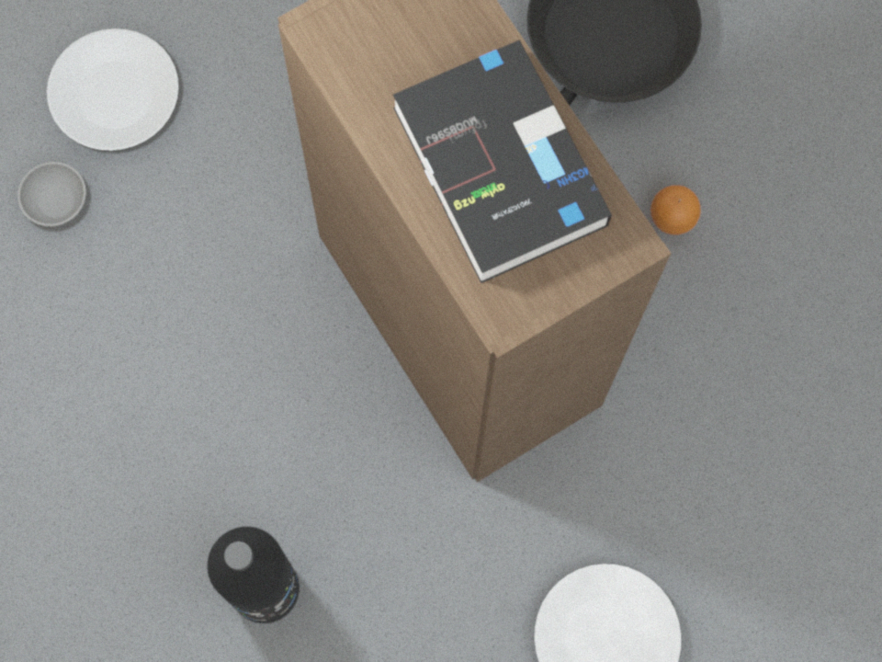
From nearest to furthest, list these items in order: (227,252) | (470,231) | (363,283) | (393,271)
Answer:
(470,231)
(393,271)
(363,283)
(227,252)

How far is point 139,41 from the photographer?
90.69 inches

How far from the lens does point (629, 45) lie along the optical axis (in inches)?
91.52

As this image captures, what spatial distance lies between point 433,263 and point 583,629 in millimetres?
725

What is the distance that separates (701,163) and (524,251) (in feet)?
2.666

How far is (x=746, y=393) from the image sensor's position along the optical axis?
219.8cm

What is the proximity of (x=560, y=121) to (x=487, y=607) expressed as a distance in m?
0.778

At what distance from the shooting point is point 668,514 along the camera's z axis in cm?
215.5

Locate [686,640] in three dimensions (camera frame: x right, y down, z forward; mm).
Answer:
(311, 391, 2112)

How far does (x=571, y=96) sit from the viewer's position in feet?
7.417

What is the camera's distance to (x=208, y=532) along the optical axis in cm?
214.4

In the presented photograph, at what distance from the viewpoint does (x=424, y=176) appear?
1590 millimetres

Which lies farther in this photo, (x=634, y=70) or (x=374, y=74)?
(x=634, y=70)

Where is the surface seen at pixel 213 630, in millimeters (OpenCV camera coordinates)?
(-287, 378, 2111)

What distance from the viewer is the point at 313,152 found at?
6.150ft

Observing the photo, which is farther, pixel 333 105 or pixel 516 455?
pixel 516 455

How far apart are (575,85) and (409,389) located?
48.7cm

